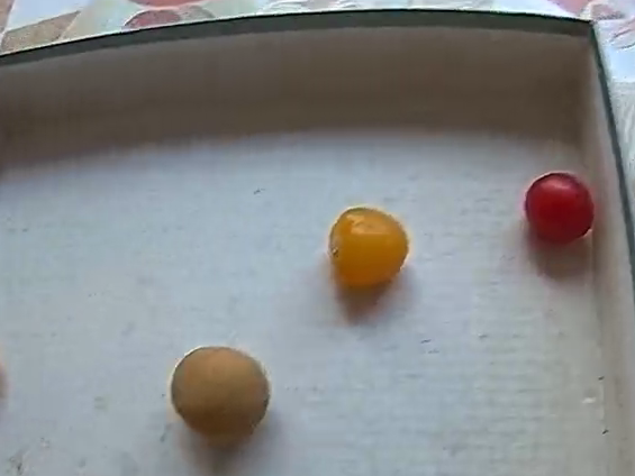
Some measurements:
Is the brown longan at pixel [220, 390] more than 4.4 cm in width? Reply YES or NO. NO
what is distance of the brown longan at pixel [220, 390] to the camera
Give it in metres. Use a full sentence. The z-distance from the camera to the brown longan at pixel [220, 390] is 0.168 m.
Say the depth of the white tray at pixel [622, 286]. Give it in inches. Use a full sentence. The camera is separated from the white tray at pixel [622, 286] by 6.7 in.
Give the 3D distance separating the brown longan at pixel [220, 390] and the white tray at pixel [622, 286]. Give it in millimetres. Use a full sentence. The white tray at pixel [622, 286] lies at a distance from the brown longan at pixel [220, 390] of about 104 mm.
